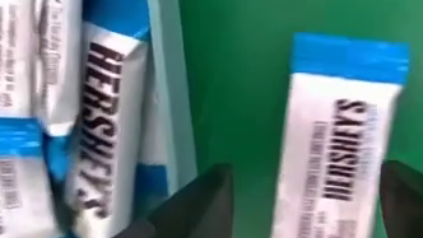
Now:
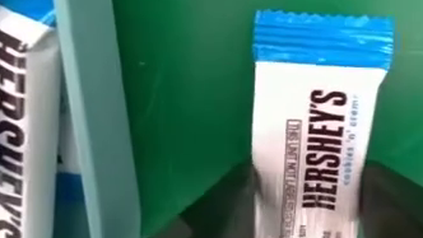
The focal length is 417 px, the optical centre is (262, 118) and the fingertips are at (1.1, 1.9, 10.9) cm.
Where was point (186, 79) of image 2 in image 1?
[236, 87]
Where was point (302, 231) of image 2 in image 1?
[321, 218]
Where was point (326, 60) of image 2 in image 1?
[352, 75]
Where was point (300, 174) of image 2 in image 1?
[322, 168]
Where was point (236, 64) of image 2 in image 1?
[278, 75]
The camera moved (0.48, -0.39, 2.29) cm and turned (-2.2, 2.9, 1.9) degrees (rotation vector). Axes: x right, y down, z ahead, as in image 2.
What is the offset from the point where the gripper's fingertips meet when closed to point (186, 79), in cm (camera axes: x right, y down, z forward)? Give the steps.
In image 1: (236, 87)
Lens distortion: small
With the camera's turn undone = (236, 87) rotated by (2.2, -2.9, -1.9) degrees = (213, 72)
Parallax in x = 213 - 186 = 27 px
Pixels from centre = 213 - 262 = -49 px
Depth = (focal length * move right - pixels from centre * move ahead) / parallax = (417 * 0.48 - (-49) * 2.29) / 27 = (200.16 - (-112.21)) / 27 = 312.37 / 27 = 11.6 cm
Right of the camera = (x - centre x) * depth / focal length = (186 - 262) * 11.6 / 417 = -2.1 cm
Down from the camera = (y - centre y) * depth / focal length = (79 - 118) * 11.6 / 417 = -1.1 cm
Offset = (right, down, depth) - fingertips = (-2.1, -1.1, 11.6) - (1.1, 1.9, 10.9) = (-3.2, -3.0, 0.7) cm
If I closed now, would that point be between the fingertips? no
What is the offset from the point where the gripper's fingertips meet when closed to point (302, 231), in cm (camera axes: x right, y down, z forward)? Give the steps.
In image 1: (321, 218)
Lens distortion: small
With the camera's turn undone = (321, 218) rotated by (2.2, -2.9, -1.9) degrees = (302, 199)
Parallax in y = 199 - 231 = -32 px
Pixels from centre = 199 - 118 = 81 px
Depth = (focal length * move down - pixels from centre * move ahead) / parallax = (417 * (-0.39) - 81 * 2.29) / (-32) = (-162.63 - 185.49) / (-32) = -348.12 / (-32) = 10.9 cm
Right of the camera = (x - centre x) * depth / focal length = (302 - 262) * 10.9 / 417 = 1.0 cm
Down from the camera = (y - centre y) * depth / focal length = (231 - 118) * 10.9 / 417 = 3.0 cm
Offset = (right, down, depth) - fingertips = (1.0, 3.0, 10.9) - (1.1, 1.9, 10.9) = (-0.1, 1.1, 0.0) cm
If I closed now, would that point be between the fingertips? maybe
